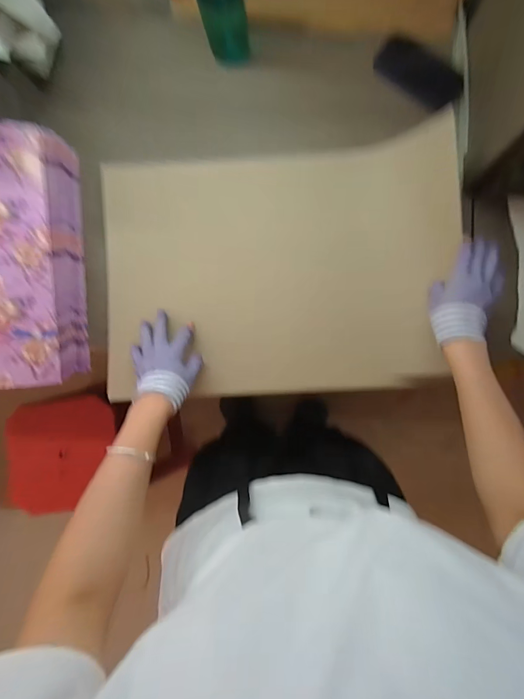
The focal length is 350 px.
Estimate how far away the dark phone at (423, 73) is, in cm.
64.3
